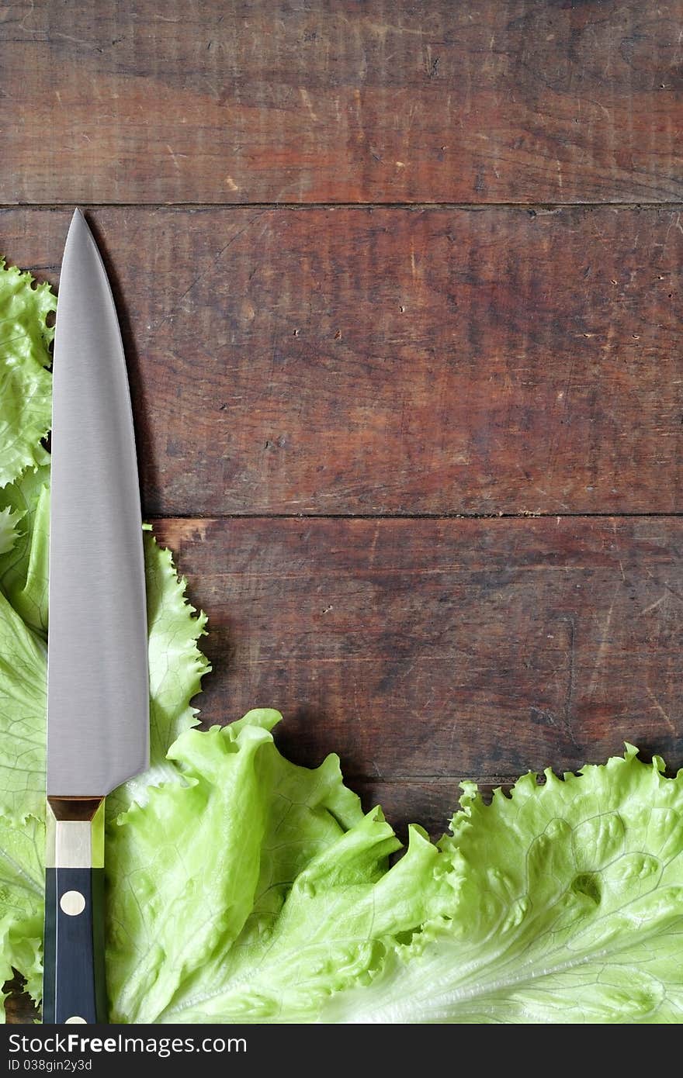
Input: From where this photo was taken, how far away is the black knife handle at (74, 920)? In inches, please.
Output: 17.7 in or so.
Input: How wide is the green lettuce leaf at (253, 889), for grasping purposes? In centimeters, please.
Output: Around 11.1 cm across.
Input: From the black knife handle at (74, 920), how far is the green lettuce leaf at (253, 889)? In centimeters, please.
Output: About 6.0 cm apart.
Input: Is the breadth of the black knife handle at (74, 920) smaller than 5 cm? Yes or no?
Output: Yes.
